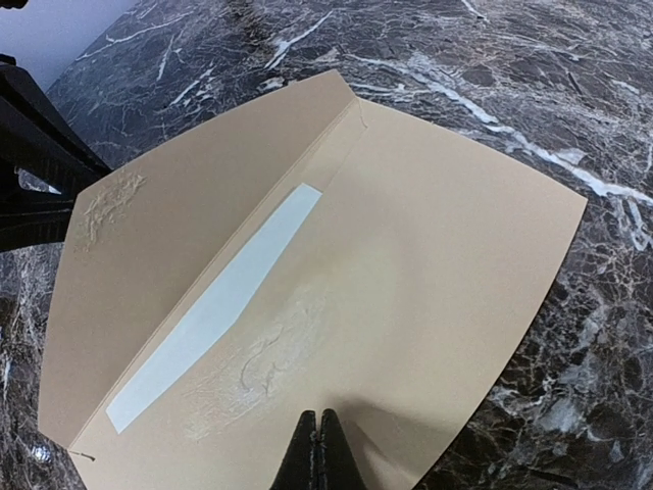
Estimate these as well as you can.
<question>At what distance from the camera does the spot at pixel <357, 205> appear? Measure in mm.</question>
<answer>Estimated at 126 mm.</answer>
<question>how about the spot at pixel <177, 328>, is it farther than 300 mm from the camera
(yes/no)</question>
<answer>no</answer>
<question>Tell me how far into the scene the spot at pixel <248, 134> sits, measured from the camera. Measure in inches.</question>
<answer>Looks like 4.9 in.</answer>
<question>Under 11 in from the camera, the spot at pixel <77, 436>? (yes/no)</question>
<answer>yes</answer>
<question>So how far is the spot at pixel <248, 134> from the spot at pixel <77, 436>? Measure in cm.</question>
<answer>They're about 15.5 cm apart.</answer>
